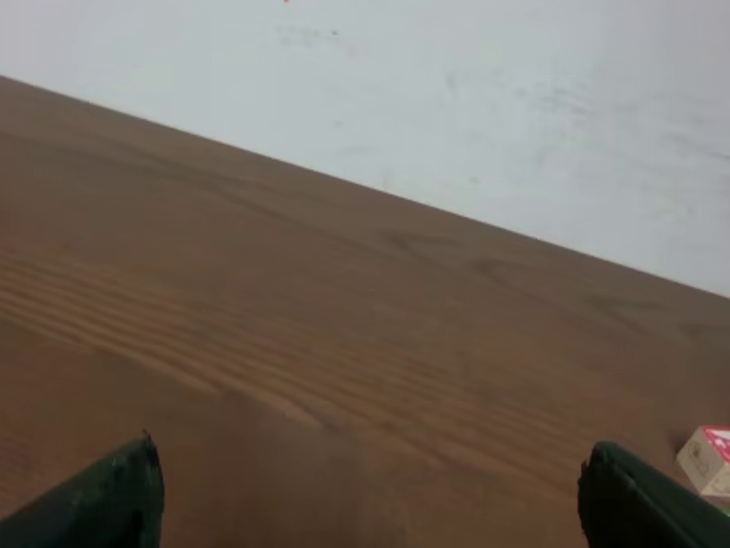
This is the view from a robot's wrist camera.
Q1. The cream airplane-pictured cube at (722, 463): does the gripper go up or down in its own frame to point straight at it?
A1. Down

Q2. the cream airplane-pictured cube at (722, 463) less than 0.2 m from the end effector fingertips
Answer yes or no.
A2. No

